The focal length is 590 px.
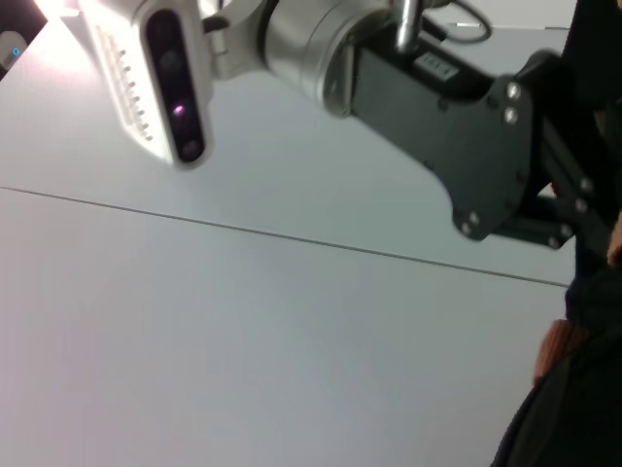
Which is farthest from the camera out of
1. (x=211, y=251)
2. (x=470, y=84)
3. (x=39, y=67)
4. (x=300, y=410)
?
(x=39, y=67)

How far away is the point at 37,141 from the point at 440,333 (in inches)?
24.75

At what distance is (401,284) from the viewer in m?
0.628

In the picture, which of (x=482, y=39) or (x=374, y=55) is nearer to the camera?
(x=374, y=55)

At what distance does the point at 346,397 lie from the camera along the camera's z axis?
0.578m

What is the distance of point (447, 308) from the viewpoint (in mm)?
605

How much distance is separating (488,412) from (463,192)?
0.307 m

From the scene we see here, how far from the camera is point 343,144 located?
29.24 inches

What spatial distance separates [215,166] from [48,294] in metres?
0.254

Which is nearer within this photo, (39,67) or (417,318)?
(417,318)

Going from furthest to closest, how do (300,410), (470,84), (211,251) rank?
(211,251), (300,410), (470,84)

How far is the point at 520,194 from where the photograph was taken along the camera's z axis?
0.283 m

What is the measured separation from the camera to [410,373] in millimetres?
578

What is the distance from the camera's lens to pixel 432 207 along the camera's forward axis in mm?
669

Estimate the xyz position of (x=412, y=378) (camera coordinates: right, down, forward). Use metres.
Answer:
(0.105, 0.138, 0.574)

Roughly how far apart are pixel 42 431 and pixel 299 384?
0.272 m

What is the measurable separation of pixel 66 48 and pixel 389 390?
0.755 metres

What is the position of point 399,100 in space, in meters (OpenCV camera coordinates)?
(0.051, -0.072, 0.317)

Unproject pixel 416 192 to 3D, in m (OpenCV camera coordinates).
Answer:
(0.130, -0.051, 0.685)

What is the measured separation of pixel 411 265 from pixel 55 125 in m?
0.563

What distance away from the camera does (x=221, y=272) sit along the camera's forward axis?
682 millimetres

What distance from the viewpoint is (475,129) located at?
285 mm

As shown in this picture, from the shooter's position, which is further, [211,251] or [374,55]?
[211,251]
